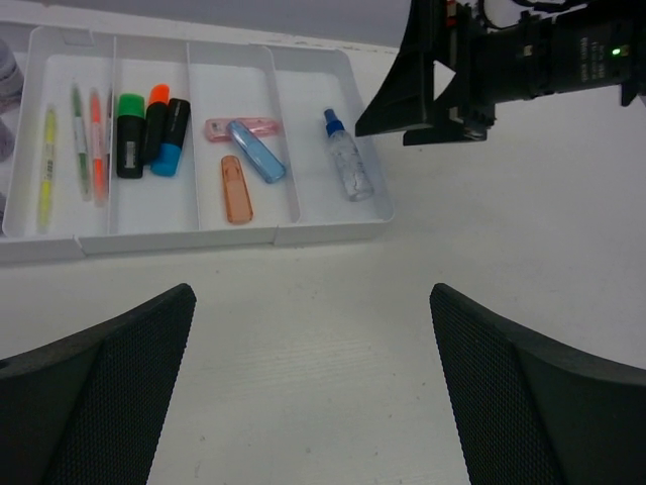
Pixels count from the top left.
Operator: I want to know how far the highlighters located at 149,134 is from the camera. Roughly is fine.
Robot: The highlighters located at 149,134 lies at roughly 0.42 metres from the camera.
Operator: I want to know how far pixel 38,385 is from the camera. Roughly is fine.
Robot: Pixel 38,385 lies at roughly 0.07 metres from the camera.
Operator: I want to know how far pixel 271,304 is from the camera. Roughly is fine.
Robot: Pixel 271,304 lies at roughly 0.40 metres from the camera.
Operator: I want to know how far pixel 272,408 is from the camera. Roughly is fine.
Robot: Pixel 272,408 lies at roughly 0.36 metres from the camera.
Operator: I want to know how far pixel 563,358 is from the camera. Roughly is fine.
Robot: Pixel 563,358 lies at roughly 0.08 metres from the camera.
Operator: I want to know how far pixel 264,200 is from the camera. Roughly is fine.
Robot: Pixel 264,200 lies at roughly 0.44 metres from the camera.
